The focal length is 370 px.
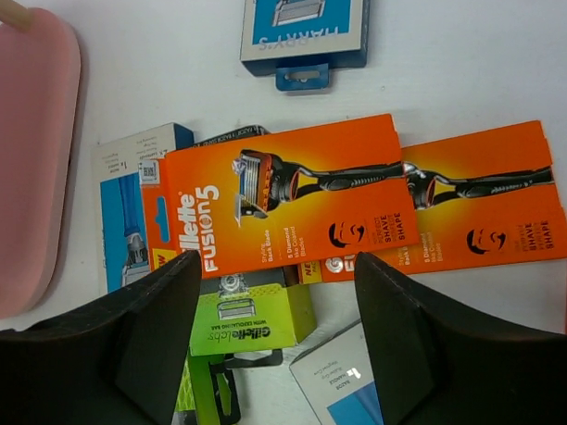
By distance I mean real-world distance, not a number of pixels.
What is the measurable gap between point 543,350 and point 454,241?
0.814 feet

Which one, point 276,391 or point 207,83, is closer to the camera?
point 276,391

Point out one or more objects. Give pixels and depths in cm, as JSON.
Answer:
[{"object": "top orange pack", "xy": [280, 195], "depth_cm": 26.9}, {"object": "lime green pack", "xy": [247, 325], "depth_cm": 29.4}, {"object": "blue-and-grey pack", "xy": [303, 19], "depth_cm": 32.0}]

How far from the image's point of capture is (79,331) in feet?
0.220

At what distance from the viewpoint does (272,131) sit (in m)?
0.358

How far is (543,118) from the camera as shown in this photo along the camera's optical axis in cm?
28.0

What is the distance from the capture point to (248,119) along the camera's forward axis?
36.8 cm

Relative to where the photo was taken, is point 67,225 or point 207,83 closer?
point 207,83

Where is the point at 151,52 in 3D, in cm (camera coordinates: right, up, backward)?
(-15.5, 18.8, -42.0)

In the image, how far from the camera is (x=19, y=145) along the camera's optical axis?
44.6 centimetres

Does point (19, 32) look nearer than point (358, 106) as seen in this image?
No

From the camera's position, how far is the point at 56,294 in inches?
17.35

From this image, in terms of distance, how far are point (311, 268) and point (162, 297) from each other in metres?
0.216

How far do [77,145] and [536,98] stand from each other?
484 millimetres

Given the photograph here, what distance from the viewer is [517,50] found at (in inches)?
11.41

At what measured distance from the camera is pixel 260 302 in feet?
0.955

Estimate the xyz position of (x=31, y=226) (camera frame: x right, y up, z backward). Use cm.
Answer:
(-30.2, -1.7, -42.7)

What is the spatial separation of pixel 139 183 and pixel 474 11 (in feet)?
1.125
